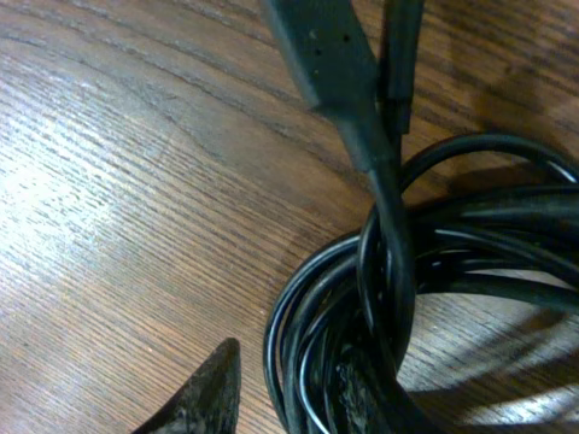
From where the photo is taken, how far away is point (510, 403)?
91mm

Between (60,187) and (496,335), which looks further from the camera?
(60,187)

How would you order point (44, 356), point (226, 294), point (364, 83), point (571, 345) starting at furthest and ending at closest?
point (44, 356)
point (226, 294)
point (571, 345)
point (364, 83)

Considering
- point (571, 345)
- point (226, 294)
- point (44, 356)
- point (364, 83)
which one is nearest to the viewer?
point (364, 83)

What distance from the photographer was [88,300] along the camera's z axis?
0.119m

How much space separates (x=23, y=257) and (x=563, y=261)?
5.57 inches

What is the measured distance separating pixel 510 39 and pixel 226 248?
7.5 centimetres

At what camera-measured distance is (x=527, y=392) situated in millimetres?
89

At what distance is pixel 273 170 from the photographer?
9.0cm

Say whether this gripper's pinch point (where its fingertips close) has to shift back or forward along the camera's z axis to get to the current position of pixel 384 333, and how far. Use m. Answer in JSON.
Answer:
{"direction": "back", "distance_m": 0.017}

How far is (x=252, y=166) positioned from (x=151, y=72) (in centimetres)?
3.2

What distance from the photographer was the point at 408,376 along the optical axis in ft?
0.317

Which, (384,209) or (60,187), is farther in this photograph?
(60,187)

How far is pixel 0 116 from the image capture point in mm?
107

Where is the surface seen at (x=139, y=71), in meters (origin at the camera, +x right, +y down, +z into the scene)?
(-0.035, -0.034, 0.092)

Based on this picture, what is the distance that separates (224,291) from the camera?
10.4 cm

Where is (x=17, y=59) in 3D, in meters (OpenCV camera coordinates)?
(-0.070, -0.040, 0.100)

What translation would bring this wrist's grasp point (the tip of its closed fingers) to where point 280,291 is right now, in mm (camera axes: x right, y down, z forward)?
(-4, -16, 4)

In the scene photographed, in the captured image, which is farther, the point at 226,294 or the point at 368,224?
the point at 226,294

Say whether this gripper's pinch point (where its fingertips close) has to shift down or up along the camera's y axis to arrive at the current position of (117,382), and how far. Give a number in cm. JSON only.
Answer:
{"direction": "down", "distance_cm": 1.9}

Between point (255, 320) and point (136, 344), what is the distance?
4.2cm

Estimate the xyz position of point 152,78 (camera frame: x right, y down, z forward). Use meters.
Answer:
(-0.032, -0.032, 0.091)

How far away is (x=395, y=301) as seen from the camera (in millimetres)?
75

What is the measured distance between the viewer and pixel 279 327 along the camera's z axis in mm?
95

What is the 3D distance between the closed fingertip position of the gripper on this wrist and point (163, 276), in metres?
0.042

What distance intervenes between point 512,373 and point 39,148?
0.132m
